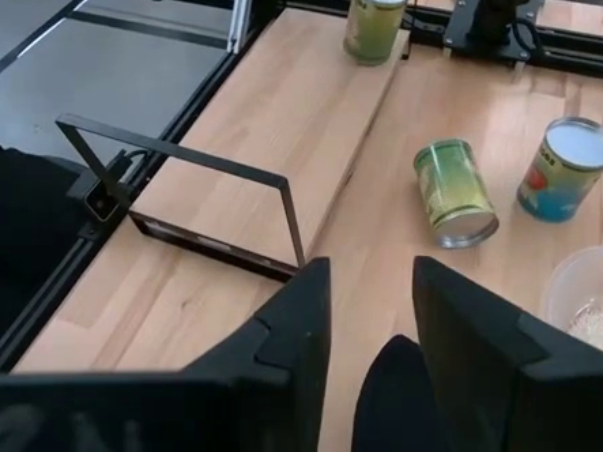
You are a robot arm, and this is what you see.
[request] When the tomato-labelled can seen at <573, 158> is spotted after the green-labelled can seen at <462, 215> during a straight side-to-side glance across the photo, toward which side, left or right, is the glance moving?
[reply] right
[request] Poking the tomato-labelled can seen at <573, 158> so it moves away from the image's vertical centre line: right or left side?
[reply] left
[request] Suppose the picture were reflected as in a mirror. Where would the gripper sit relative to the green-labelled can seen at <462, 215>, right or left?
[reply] right
